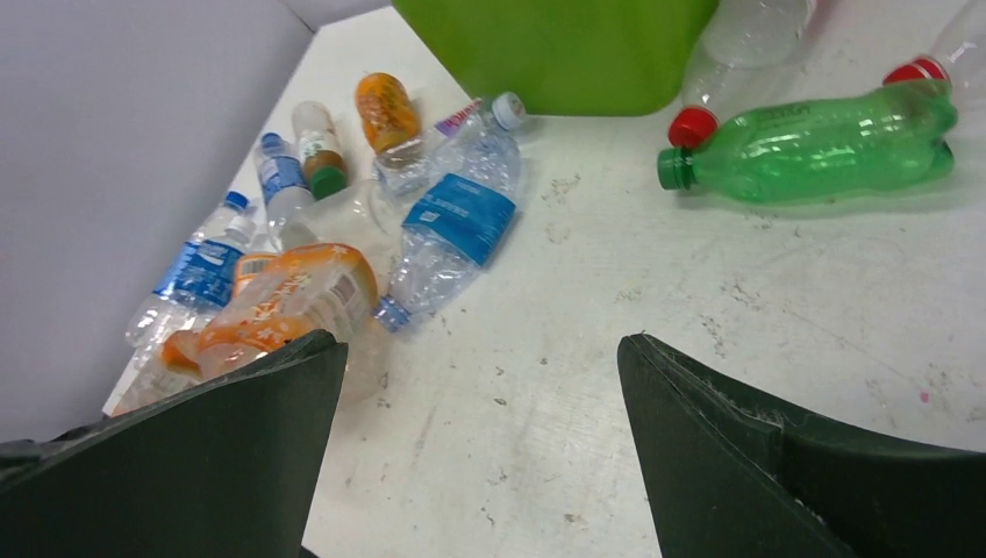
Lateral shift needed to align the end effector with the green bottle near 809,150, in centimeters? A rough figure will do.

Roughly 20 centimeters to the right for the green bottle near 809,150.

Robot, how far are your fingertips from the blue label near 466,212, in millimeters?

Around 308 millimeters to the blue label near 466,212.

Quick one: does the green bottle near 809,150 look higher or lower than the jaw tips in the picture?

The green bottle near 809,150 is higher in the picture.

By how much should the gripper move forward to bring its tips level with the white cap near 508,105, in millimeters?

That'd be 342 millimeters.

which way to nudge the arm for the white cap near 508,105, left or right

Right!

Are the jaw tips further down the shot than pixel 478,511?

No.

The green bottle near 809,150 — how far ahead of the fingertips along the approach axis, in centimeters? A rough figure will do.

Close to 17 centimeters.

